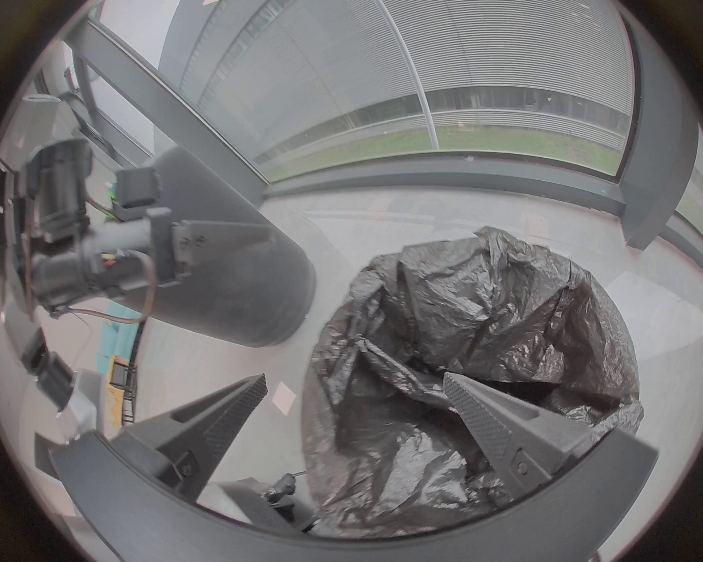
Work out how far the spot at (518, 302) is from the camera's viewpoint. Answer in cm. 10.4 cm
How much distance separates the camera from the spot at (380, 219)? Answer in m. 0.498 m
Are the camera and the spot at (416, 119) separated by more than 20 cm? yes
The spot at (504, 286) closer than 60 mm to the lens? no
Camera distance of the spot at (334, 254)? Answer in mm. 522 mm
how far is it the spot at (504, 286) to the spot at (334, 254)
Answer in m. 0.448 m
